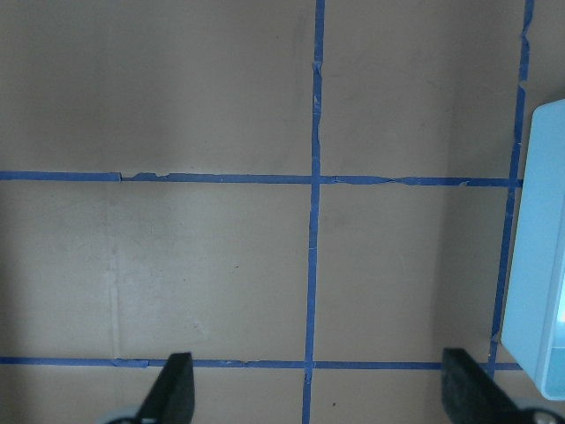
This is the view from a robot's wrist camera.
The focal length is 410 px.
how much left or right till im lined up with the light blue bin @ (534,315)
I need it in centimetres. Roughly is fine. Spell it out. Right twenty-six centimetres
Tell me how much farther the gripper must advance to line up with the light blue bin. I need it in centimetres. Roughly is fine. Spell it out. Twenty-eight centimetres
